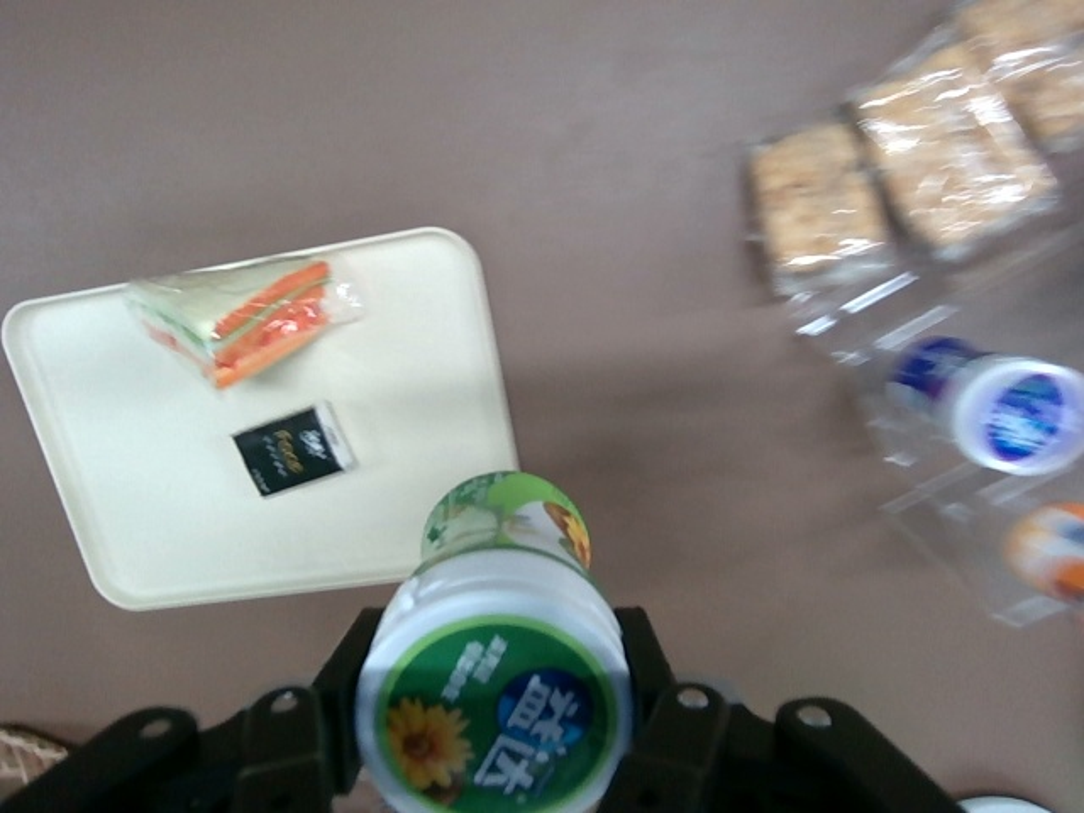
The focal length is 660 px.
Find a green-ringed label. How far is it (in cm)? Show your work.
Pixel: (495, 710)
Endpoints: (376, 714), (615, 714)
Apparent span = 615 - 376 = 239 px
Actual span: about 4.5 cm
Depth = focal length * actual span / apparent span = 660 * 4.5 / 239 = 12.4 cm
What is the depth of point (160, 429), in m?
0.519
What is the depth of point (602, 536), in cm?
51.5
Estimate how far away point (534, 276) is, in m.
0.470
